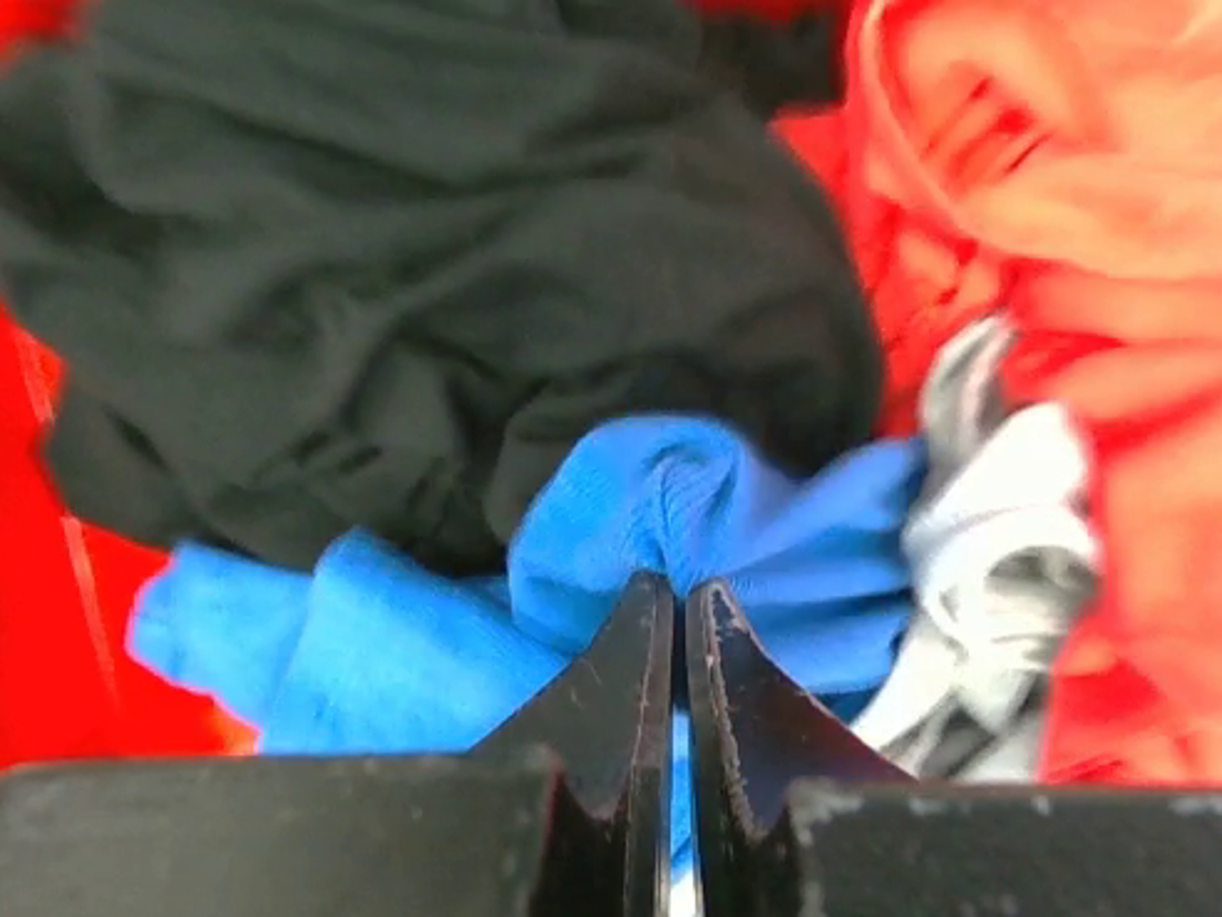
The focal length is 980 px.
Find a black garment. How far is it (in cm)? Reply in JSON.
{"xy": [381, 197], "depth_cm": 19.8}
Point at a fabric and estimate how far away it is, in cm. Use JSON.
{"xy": [368, 654], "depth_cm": 24.0}
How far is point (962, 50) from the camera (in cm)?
21.4
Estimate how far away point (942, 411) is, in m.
0.254
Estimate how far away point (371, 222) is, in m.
0.196
